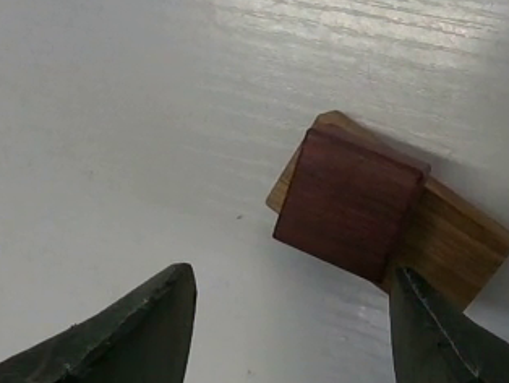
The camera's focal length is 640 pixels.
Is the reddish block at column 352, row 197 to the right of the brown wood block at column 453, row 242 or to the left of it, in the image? Left.
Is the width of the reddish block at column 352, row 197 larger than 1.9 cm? Yes.
